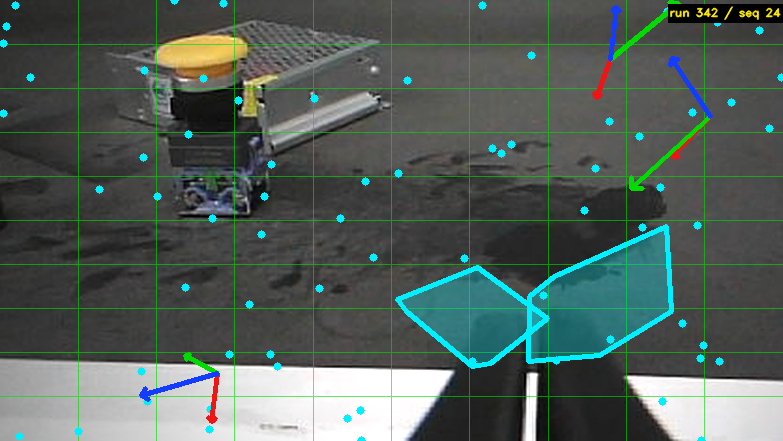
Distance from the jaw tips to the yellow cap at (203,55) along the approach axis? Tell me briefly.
Still 284 millimeters.
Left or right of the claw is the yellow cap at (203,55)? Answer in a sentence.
For the yellow cap at (203,55), it's left.
